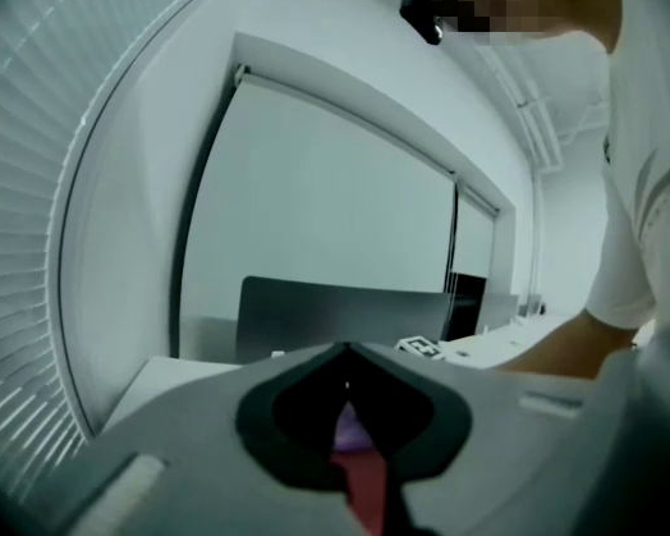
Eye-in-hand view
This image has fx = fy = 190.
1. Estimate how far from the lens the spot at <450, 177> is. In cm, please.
108.4 cm
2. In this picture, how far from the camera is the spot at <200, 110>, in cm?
40.5 cm
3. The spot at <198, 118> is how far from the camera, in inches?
16.6 in
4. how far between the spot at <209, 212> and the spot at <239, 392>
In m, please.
0.643 m
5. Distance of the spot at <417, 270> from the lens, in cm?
98.6 cm
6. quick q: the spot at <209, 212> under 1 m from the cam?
yes
